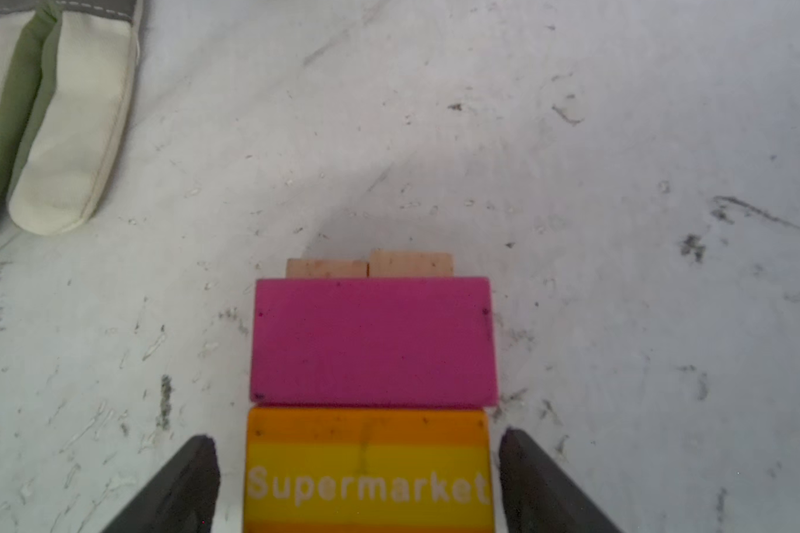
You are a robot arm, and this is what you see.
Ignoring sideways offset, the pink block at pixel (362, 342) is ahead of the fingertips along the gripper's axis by 14 mm.
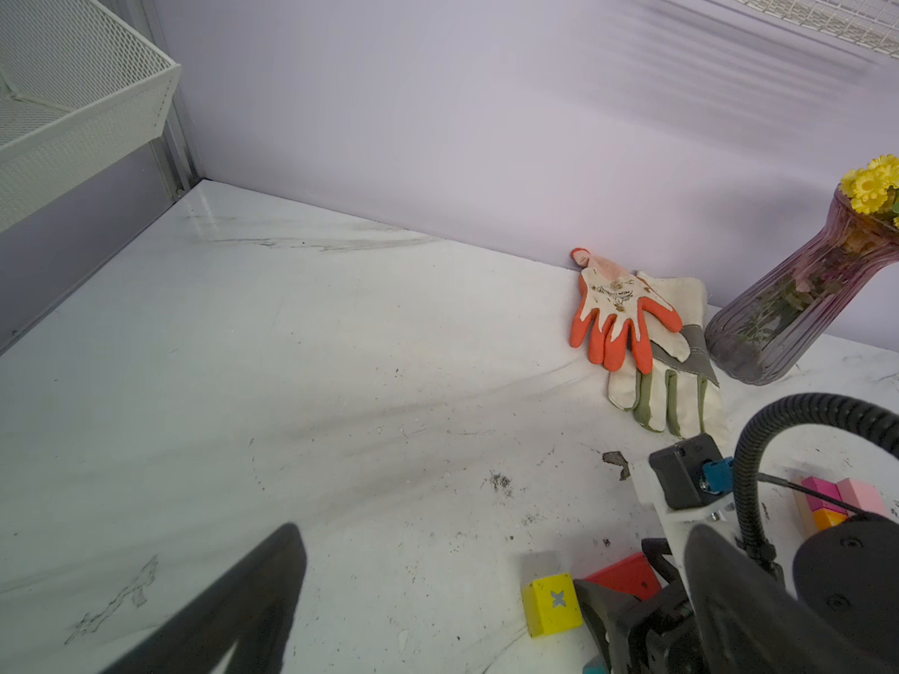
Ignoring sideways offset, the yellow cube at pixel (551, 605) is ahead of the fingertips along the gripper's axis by 88 mm.
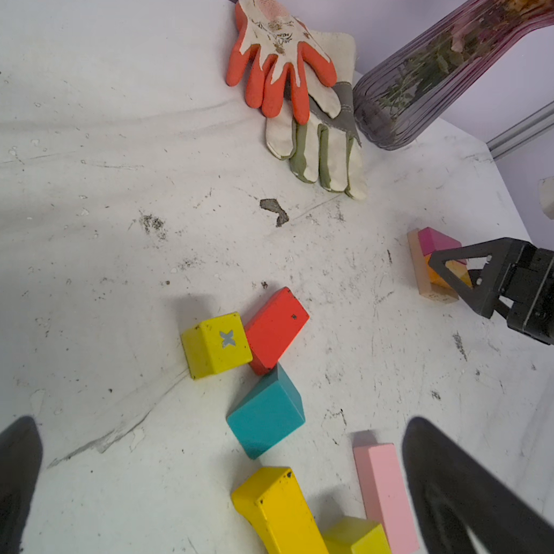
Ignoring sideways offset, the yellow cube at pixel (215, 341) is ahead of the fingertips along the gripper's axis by 104 mm.
